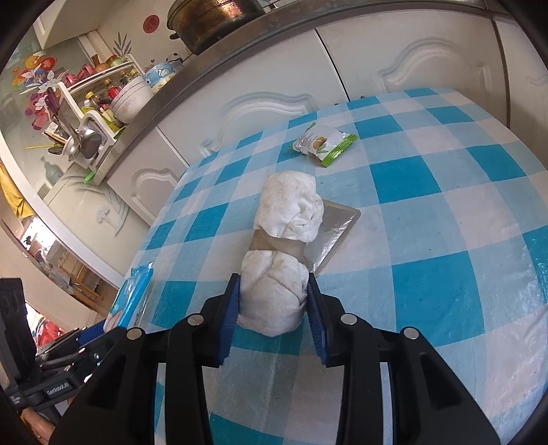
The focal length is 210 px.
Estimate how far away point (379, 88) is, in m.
0.287
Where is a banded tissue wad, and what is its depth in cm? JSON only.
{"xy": [284, 246], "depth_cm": 11.4}
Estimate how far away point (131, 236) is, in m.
0.754
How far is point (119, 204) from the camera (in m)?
0.711
